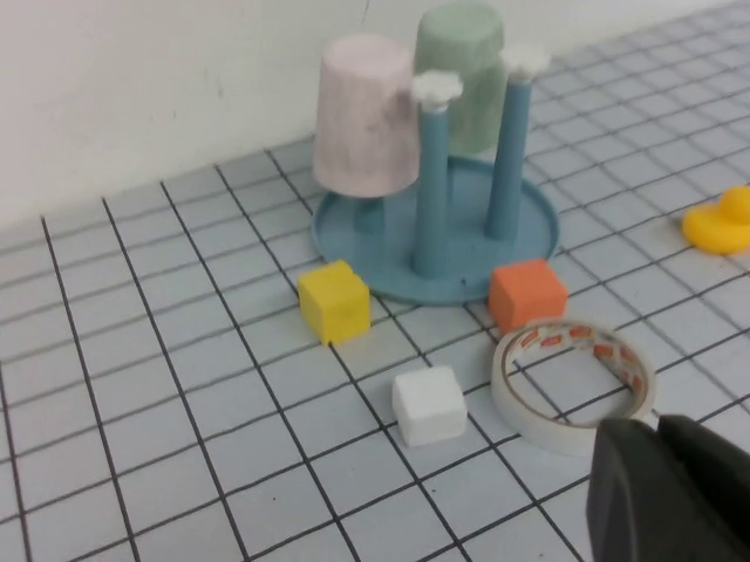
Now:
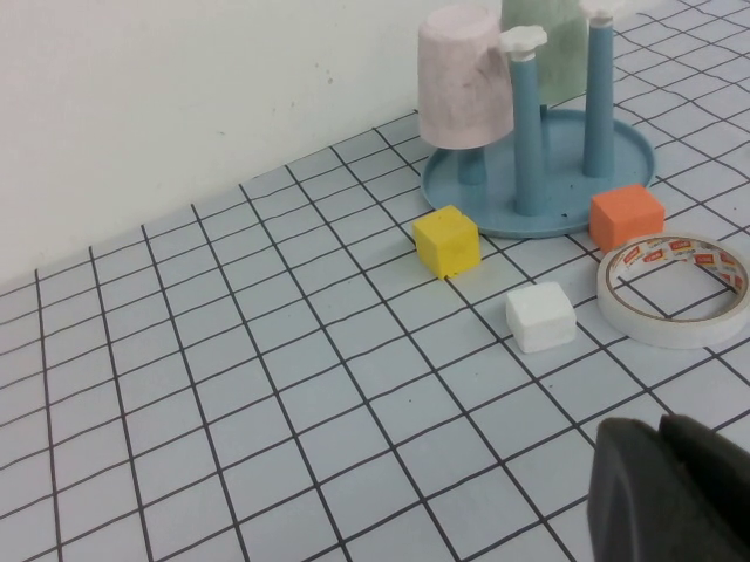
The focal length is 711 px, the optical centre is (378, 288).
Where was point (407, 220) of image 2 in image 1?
[292, 266]
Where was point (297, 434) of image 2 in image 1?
[133, 536]
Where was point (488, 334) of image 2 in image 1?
[370, 418]
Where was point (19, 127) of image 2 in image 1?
out of view
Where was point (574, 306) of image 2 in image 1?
[466, 393]
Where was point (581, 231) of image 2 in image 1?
[479, 302]
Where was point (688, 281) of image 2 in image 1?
[585, 373]
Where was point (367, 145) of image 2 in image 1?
[257, 170]
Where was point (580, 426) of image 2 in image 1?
[462, 544]
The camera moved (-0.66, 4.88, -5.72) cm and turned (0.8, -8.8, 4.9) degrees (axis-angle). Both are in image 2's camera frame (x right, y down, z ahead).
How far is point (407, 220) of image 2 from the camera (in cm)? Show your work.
Match in image 1: (292, 266)
Lens distortion: small
Corrected for the turn = (292, 266) rotated by (-0.8, 8.8, -4.9) degrees = (400, 279)
Parallax in y = 279 - 220 = 59 px
Pixels from centre = 279 - 288 = -9 px
Depth = (focal length * move down - pixels from centre * move ahead) / parallax = (711 * 4.88 - (-9) * (-5.72)) / 59 = (3469.68 - 51.48) / 59 = 3418.2 / 59 = 57.9 cm
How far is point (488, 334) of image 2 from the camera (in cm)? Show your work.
Match in image 1: (370, 418)
Lens distortion: small
Corrected for the turn = (370, 418) rotated by (-0.8, 8.8, -4.9) degrees = (492, 425)
Parallax in y = 425 - 334 = 91 px
Pixels from centre = 425 - 288 = 137 px
Depth = (focal length * move down - pixels from centre * move ahead) / parallax = (711 * 4.88 - 137 * (-5.72)) / 91 = (3469.68 - (-783.64)) / 91 = 4253.32 / 91 = 46.7 cm
